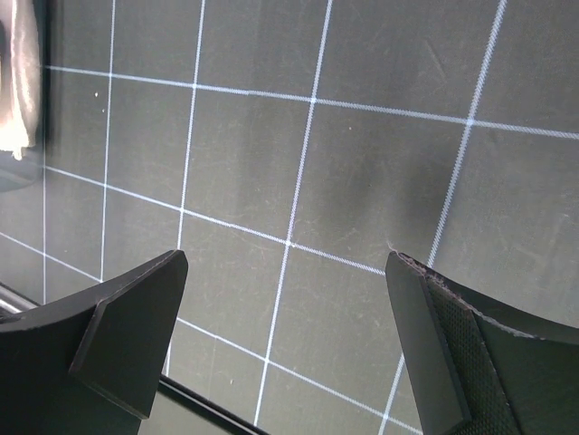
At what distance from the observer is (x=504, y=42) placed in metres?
0.199

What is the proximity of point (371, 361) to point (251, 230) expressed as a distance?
137 millimetres

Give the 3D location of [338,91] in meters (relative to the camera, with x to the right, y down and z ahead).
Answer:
(0.033, -0.087, 0.245)

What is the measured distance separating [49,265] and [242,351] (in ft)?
0.929

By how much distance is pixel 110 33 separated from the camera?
330 mm

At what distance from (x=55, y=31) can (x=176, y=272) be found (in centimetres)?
36.9

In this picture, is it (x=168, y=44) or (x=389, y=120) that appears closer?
(x=389, y=120)

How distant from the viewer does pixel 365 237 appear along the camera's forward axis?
251 mm

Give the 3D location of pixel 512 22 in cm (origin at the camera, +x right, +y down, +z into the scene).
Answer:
(12.4, -10.9, 19.6)

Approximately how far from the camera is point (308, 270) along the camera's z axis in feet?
0.904

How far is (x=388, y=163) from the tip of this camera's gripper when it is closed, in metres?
0.123

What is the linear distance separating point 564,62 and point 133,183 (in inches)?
13.51

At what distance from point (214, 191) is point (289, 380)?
172 millimetres

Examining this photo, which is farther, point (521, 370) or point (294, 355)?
point (294, 355)

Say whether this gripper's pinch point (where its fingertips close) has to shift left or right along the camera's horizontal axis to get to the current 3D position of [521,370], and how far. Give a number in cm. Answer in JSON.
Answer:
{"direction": "right", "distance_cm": 4.5}

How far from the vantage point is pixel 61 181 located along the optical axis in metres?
0.395

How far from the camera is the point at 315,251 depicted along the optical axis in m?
0.270

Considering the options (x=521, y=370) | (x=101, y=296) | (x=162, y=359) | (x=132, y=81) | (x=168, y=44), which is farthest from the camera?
(x=132, y=81)

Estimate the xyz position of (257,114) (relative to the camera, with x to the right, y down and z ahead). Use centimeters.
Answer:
(-2.6, -7.9, 27.5)

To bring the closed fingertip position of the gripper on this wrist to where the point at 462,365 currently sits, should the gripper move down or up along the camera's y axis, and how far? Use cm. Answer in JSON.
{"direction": "down", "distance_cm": 1.8}

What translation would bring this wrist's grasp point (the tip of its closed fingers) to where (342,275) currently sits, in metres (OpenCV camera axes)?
(0.041, 0.025, 0.114)

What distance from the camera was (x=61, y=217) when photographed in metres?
0.406

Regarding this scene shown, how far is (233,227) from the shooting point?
0.986 ft

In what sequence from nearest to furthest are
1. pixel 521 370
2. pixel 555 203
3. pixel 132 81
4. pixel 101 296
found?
pixel 521 370 < pixel 101 296 < pixel 555 203 < pixel 132 81

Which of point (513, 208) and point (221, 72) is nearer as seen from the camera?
point (513, 208)

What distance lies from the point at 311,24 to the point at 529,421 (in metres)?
0.252

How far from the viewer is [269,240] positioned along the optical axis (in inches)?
11.30
